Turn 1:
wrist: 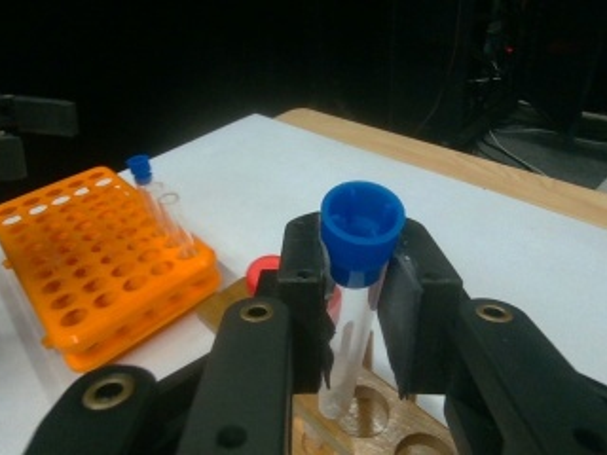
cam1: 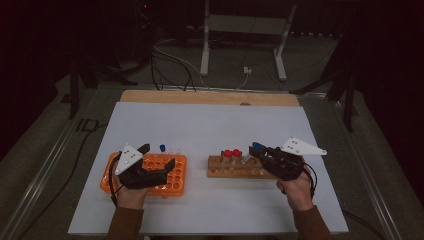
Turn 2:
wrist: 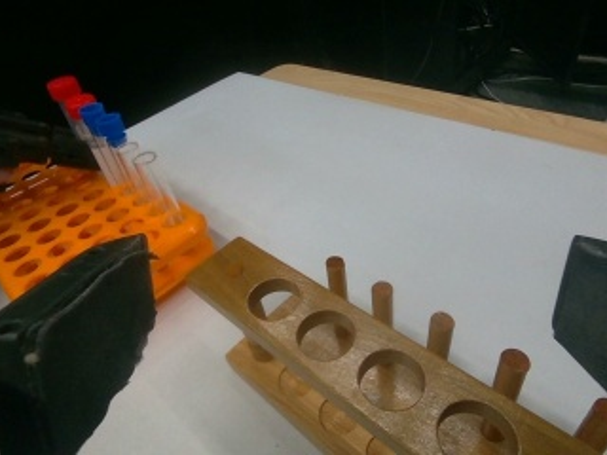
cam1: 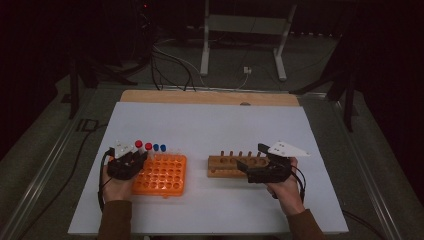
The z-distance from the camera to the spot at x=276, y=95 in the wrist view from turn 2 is 55 cm.
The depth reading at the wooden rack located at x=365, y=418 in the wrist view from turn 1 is 17 cm.
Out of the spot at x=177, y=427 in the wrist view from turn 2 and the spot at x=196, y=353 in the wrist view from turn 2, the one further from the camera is the spot at x=196, y=353 in the wrist view from turn 2.
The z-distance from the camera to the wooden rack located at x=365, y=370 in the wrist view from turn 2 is 15 cm.
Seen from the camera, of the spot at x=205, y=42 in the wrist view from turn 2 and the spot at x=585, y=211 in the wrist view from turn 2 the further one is the spot at x=205, y=42 in the wrist view from turn 2.
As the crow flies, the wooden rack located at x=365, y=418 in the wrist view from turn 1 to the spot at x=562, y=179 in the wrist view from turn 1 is 173 cm.
